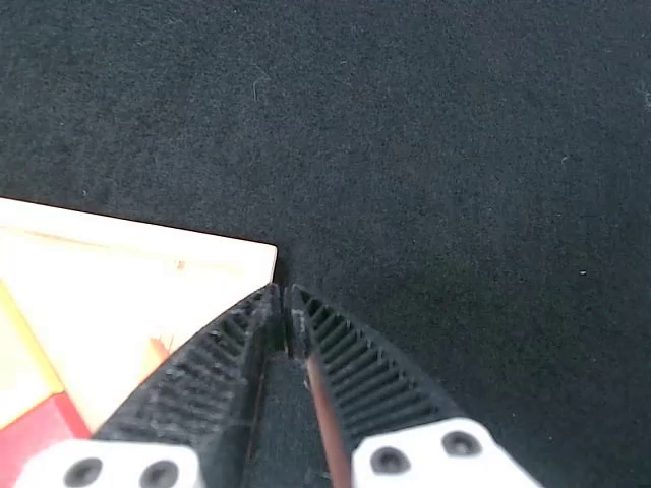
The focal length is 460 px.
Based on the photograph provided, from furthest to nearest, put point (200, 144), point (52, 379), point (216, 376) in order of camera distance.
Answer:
point (200, 144) > point (52, 379) > point (216, 376)

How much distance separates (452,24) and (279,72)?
0.256 feet

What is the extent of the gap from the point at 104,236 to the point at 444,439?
13.7 cm

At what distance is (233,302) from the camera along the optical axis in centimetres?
16.5

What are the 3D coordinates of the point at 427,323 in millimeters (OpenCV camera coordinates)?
(39, 32, 168)

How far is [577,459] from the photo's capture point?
0.159m

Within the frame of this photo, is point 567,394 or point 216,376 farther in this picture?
point 567,394

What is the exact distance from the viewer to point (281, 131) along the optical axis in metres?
0.185

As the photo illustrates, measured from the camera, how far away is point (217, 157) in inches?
7.15

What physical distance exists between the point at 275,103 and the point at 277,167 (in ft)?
0.092

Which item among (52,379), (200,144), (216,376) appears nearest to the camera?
(216,376)

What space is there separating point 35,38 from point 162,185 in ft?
0.290

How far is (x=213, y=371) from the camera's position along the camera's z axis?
0.317ft

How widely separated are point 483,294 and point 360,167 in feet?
0.220

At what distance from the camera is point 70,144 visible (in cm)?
18.2

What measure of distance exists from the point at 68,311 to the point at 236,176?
0.252 feet

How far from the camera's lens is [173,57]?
0.193 m

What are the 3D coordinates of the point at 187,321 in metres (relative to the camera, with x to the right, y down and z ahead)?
(-0.047, 0.030, 0.164)

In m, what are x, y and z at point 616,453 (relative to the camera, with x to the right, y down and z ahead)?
(0.103, 0.076, 0.160)

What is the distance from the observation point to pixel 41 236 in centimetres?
16.9

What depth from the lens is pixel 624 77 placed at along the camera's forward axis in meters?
0.197

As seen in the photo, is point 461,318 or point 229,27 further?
point 229,27

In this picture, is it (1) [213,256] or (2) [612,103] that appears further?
(2) [612,103]
